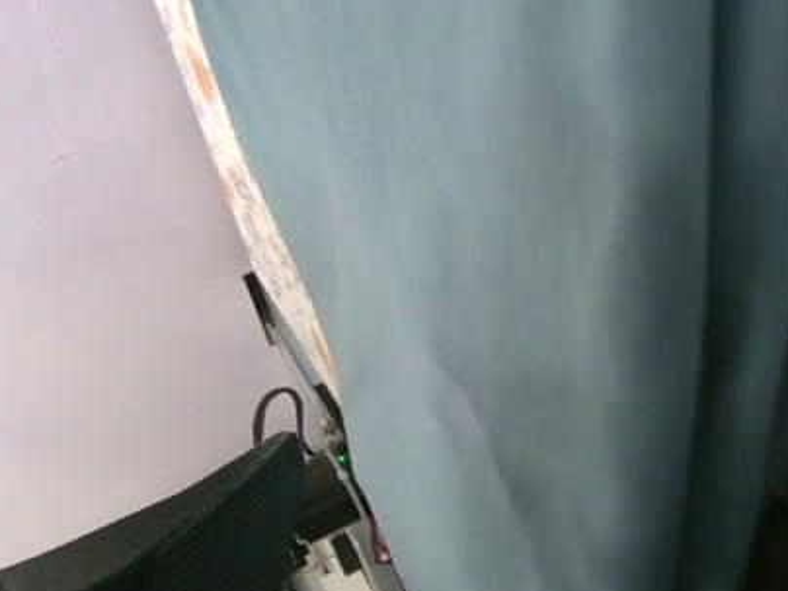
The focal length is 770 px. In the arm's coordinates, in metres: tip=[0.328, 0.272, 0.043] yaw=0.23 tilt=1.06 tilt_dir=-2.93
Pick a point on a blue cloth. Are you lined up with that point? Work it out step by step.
Blue cloth: pixel (554, 114)
Where the gripper would land if lowered vertically: (477, 446)
Offset right in the image ≈ 0.007 m
Offset up in the image ≈ 0.074 m
Image right, in the arm's axes = (cos(yaw), sin(yaw)) = (cos(0.23), sin(0.23)) = (0.974, 0.228)
Image up, in the arm's axes = (-sin(yaw), cos(yaw)) = (-0.228, 0.974)
Move = offset right * image right + offset up * image up = 0.007 * (0.974, 0.228) + 0.074 * (-0.228, 0.974) = (-0.010, 0.074) m
Target = tip + move = (0.328, 0.272) + (-0.010, 0.074) = (0.318, 0.346) m
Length of the move = sqrt((-0.010)^2 + 0.074^2) = 0.075 m
Lined up (within 0.02 m)? 0.075 >= 0.02, so no
